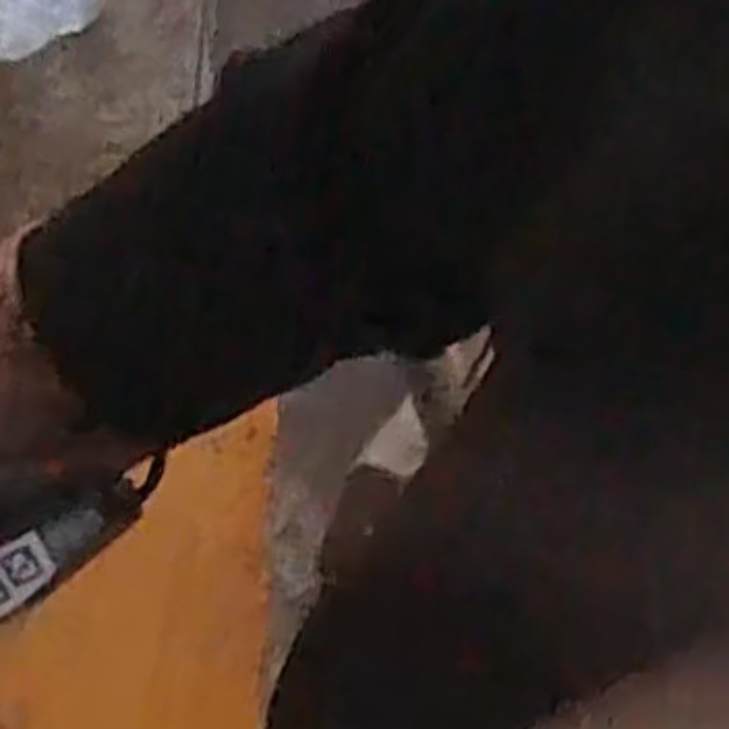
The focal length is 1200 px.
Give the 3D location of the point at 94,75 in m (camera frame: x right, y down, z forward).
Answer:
(-0.174, -0.185, 0.742)

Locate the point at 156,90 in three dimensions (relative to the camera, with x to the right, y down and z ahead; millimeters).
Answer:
(-132, -174, 736)

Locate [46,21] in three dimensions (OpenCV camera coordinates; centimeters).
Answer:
(-19.5, -20.9, 70.0)

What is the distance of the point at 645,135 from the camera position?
0.31 m

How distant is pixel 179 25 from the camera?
2.454ft

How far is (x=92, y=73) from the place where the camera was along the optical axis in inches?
29.25

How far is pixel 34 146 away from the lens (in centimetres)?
71.4

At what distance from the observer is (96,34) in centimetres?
75.0

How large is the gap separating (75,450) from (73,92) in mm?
391

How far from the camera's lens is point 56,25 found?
70.5 centimetres

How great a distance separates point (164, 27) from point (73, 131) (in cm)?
9.4

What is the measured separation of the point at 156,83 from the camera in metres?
0.74

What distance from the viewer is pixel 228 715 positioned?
0.54m

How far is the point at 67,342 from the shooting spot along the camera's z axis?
384mm
